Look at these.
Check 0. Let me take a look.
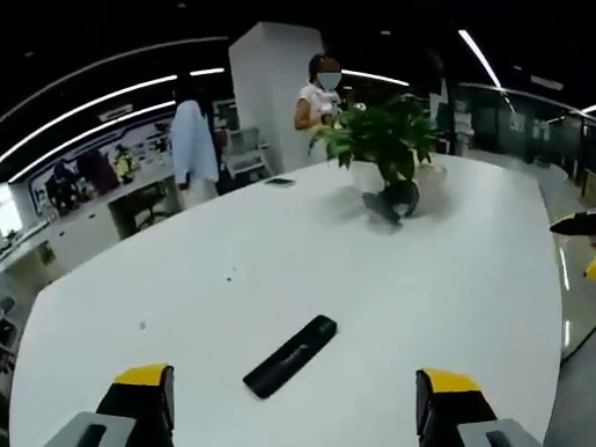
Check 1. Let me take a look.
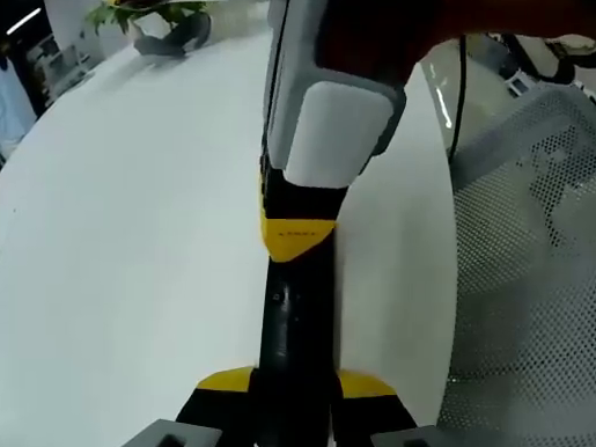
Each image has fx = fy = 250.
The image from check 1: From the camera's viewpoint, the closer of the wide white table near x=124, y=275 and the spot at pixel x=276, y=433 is the spot at pixel x=276, y=433.
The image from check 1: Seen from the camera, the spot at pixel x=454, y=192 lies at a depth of 18.6 centimetres.
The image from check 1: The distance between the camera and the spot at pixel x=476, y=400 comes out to 9.2 centimetres.
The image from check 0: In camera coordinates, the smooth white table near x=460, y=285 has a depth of 35.3 centimetres.
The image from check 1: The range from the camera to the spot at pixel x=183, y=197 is 17.9 centimetres.
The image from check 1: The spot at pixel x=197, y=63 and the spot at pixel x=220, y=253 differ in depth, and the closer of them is the spot at pixel x=220, y=253.
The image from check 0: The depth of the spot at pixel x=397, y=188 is 63.6 centimetres.
